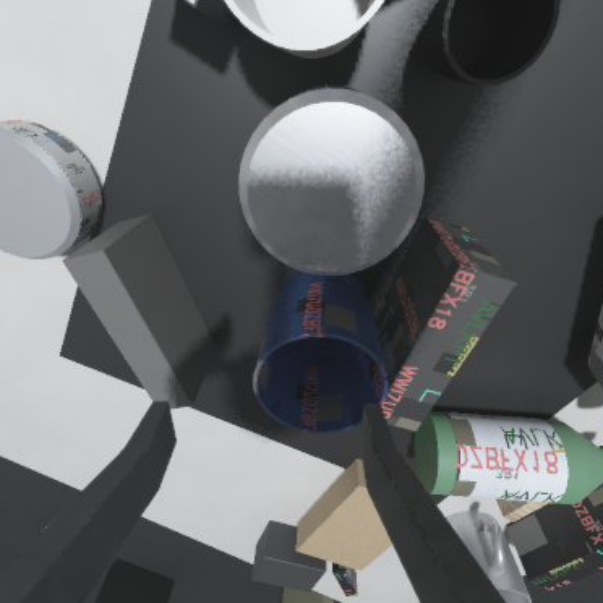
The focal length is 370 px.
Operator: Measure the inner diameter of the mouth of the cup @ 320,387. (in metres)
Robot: approx. 0.075m
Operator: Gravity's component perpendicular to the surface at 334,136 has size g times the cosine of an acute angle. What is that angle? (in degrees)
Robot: approx. 0°
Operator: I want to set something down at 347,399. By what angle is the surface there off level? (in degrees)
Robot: approx. 89°
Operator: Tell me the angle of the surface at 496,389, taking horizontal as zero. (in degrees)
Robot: approx. 0°
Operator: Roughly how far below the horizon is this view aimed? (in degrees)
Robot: approx. 59°
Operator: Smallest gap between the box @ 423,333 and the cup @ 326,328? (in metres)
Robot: approx. 0.004m
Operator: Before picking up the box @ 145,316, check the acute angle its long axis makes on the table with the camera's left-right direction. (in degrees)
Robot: approx. 74°
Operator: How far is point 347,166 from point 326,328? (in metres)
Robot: approx. 0.094m
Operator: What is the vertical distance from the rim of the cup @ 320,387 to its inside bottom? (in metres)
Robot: approx. 0.088m
